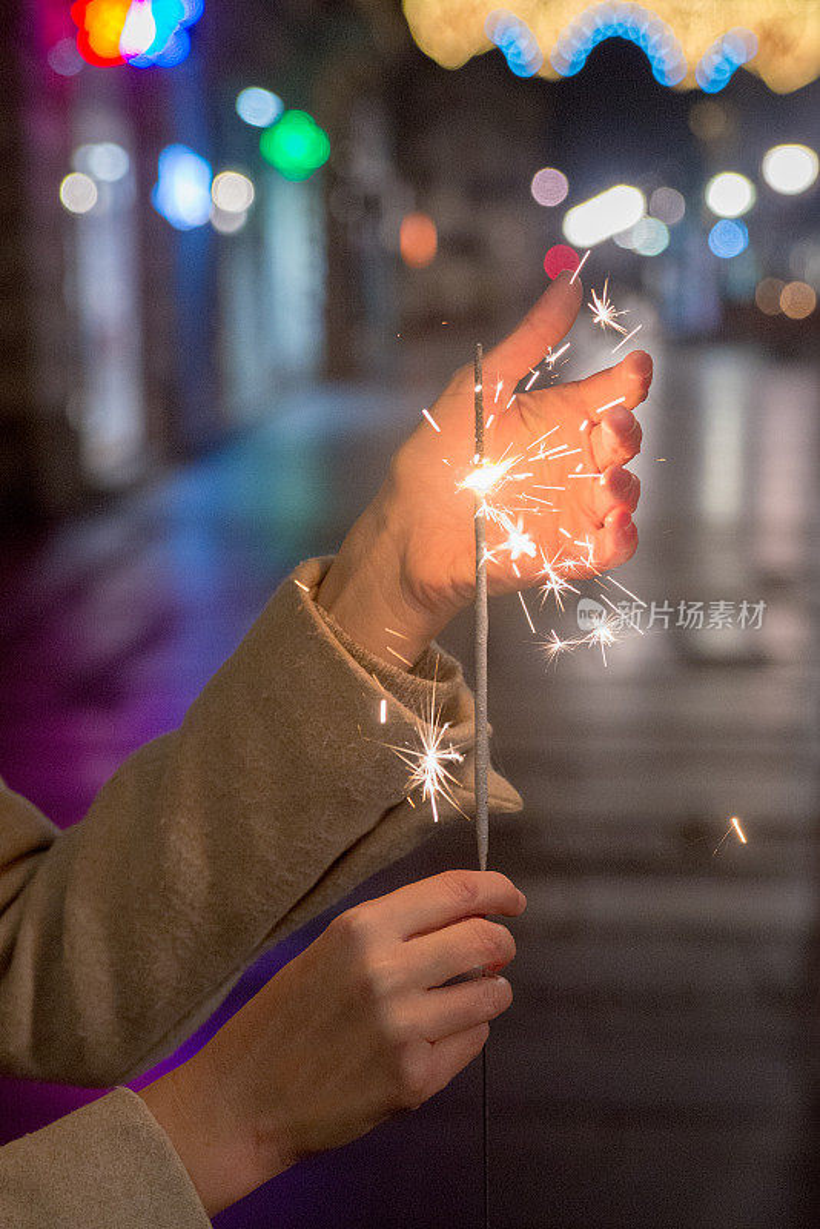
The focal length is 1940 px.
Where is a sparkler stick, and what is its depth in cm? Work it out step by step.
Location: (479, 647)
Edges: (479, 343), (484, 868)
Size in pixels = sqrt((484 - 479)^2 + (868 - 343)^2) = 525 px
Physical size: about 20.0 cm
Distance from the camera = focal length * physical size / size in pixels = 1940 * 20.0 / 525 = 73.9 cm
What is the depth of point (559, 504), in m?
0.797
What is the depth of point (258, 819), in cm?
90.4
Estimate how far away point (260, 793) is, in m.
0.900
